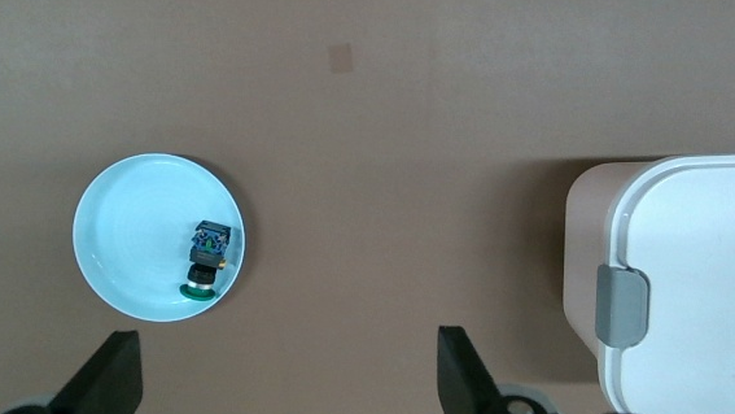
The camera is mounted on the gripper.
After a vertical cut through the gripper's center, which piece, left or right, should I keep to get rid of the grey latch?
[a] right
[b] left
b
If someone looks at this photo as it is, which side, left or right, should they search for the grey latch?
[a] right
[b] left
a
